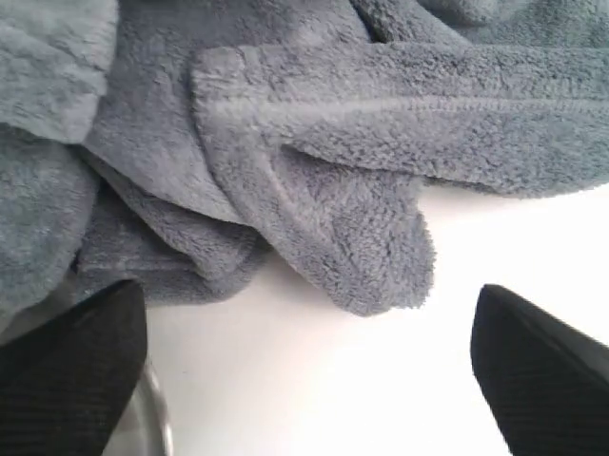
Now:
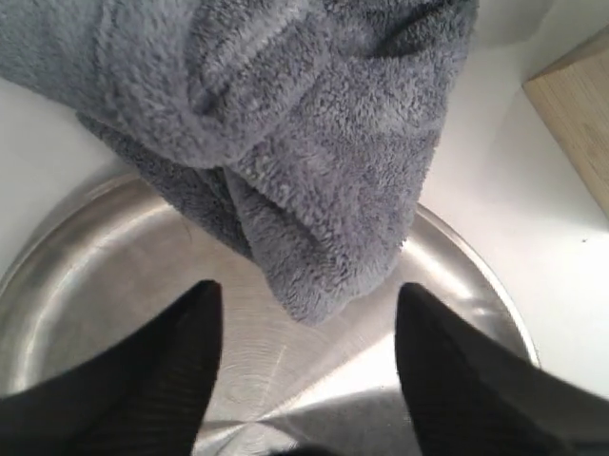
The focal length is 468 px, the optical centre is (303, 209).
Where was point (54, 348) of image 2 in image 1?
out of view
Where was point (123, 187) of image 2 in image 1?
out of view
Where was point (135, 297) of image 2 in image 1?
out of view
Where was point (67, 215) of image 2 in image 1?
out of view
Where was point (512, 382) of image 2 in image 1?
on the gripper
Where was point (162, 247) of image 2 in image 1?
out of view
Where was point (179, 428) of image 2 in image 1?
on the gripper
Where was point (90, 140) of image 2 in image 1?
out of view
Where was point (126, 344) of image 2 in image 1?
on the gripper
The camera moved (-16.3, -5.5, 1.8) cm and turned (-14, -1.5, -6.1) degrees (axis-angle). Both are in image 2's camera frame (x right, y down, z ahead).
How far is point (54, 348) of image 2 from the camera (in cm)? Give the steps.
In image 1: out of view, so can't triangulate
Estimated depth ≈ 22.4 cm
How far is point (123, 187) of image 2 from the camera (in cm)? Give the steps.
In image 1: out of view, so can't triangulate
Estimated depth ≈ 21.1 cm
